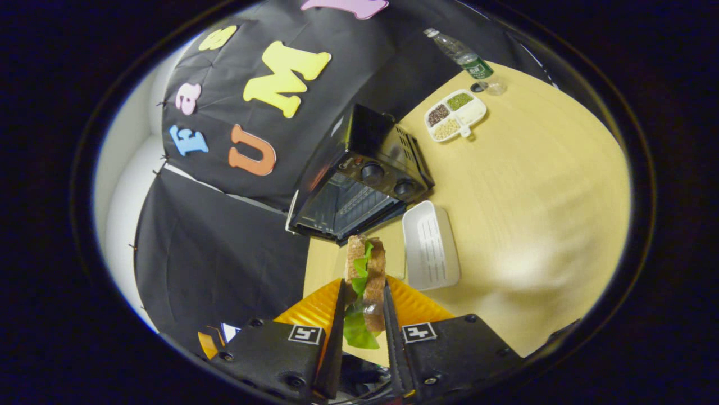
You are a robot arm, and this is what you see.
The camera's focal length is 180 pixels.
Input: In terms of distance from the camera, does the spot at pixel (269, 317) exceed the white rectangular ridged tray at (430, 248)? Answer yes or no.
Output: yes
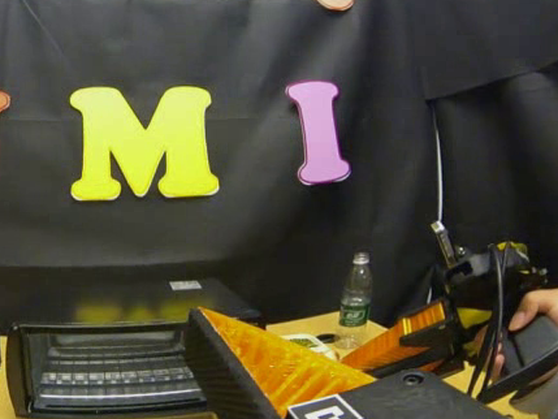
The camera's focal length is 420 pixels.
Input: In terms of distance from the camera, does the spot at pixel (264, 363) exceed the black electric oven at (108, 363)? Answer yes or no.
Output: no
